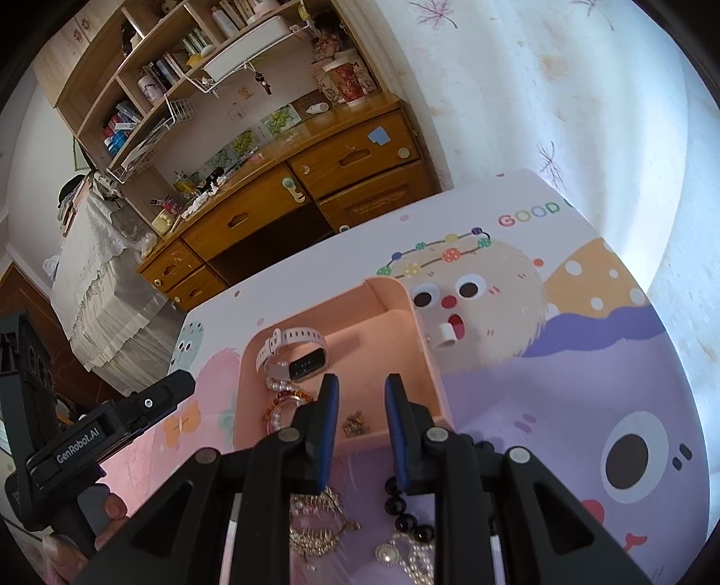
what is distance of the point at column 530, row 123 to the camera
A: 0.231 m
B: 0.092 m
C: 0.145 m
A

Camera distance of the point at column 269, row 421?
A: 0.825 m
B: 0.131 m
C: 0.241 m
D: 0.446 m
C

Which object, the point at column 243, row 322 or the point at column 485, row 210, has more distance to the camera?
A: the point at column 243, row 322
B: the point at column 485, row 210
A

farther from camera: the point at column 231, row 164 than the point at column 568, row 424?
A: Yes
B: No
A

